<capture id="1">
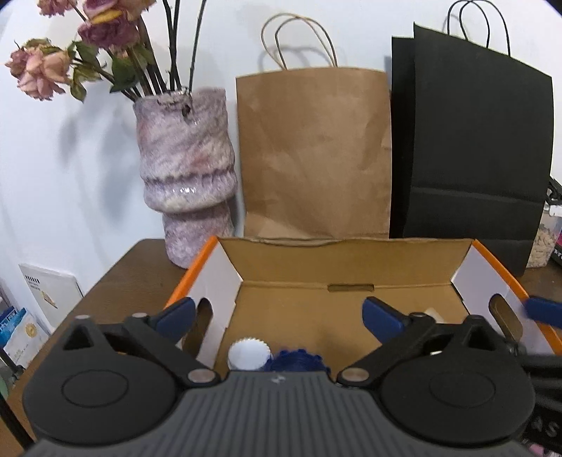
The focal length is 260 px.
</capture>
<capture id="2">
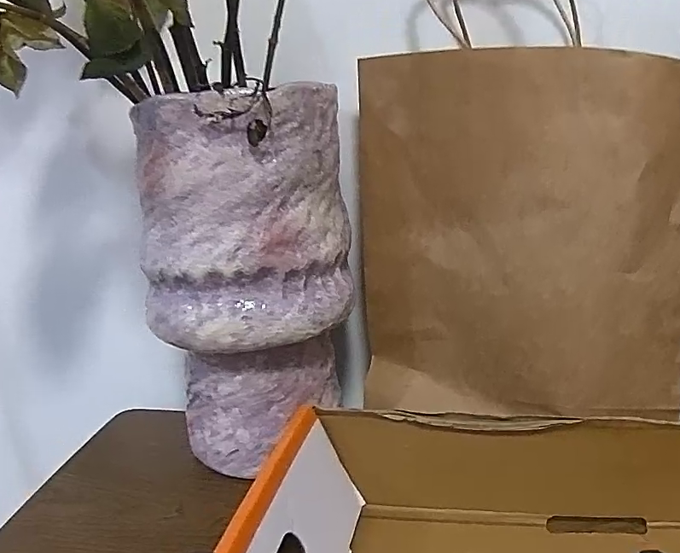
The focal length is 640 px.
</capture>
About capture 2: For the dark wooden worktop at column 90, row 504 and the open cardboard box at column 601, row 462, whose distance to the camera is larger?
Of the dark wooden worktop at column 90, row 504 and the open cardboard box at column 601, row 462, the one farther from the camera is the dark wooden worktop.
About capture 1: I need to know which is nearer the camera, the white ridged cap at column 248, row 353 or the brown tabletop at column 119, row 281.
In the comparison between the white ridged cap at column 248, row 353 and the brown tabletop at column 119, row 281, the closer to the camera is the white ridged cap.
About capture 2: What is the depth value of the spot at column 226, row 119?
The estimated depth of the spot at column 226, row 119 from the camera is 326 mm.
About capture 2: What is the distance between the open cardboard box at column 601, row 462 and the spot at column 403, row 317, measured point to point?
Straight-line distance, the open cardboard box at column 601, row 462 to the spot at column 403, row 317: 155 mm.
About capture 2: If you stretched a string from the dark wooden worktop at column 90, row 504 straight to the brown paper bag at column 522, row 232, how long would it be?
A straight line from the dark wooden worktop at column 90, row 504 to the brown paper bag at column 522, row 232 would be 319 mm long.
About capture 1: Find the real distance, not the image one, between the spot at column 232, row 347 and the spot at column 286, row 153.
The distance from the spot at column 232, row 347 to the spot at column 286, row 153 is 237 mm.
